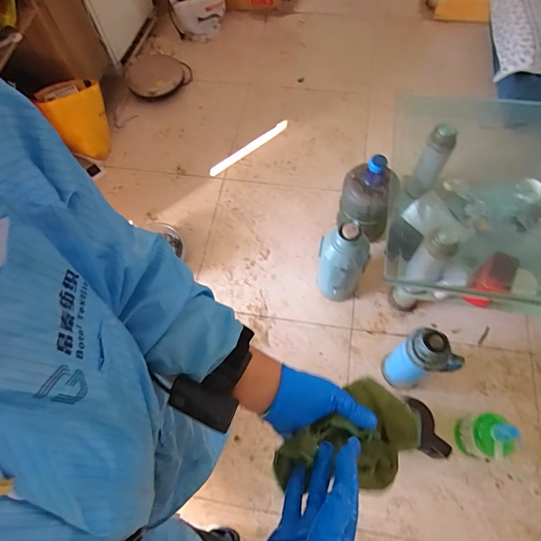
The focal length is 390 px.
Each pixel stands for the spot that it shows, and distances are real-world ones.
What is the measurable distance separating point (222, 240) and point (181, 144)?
625 millimetres

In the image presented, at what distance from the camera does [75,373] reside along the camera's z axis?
0.699ft

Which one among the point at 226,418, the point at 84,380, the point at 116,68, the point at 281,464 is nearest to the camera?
the point at 84,380

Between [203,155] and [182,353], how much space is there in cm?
164.0

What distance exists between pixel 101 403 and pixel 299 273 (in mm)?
1337

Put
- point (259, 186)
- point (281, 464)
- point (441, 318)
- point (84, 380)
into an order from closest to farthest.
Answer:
point (84, 380)
point (281, 464)
point (441, 318)
point (259, 186)

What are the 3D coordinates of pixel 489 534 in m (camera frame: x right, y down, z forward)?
(0.650, 0.784, 1.144)

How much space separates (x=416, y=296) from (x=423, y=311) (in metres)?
0.184

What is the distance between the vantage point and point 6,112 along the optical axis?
0.687 feet

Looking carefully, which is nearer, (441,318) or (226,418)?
(226,418)

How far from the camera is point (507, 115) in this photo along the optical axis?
1.390m

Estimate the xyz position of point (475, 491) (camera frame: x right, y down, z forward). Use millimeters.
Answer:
(637, 686, 1199)

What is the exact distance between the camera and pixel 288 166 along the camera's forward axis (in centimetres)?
181.3

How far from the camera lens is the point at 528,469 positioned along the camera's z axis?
47.55 inches

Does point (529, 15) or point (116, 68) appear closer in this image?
point (529, 15)

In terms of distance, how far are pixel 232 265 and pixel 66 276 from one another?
1.378 metres

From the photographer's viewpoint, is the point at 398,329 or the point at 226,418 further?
the point at 398,329

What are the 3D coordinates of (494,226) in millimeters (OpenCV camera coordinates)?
(833, -163, 1436)

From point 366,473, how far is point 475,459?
1.028m

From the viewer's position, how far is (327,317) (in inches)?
57.34

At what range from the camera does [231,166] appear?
1815 mm

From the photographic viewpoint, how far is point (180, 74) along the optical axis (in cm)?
218.2

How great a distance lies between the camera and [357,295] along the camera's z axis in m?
1.507
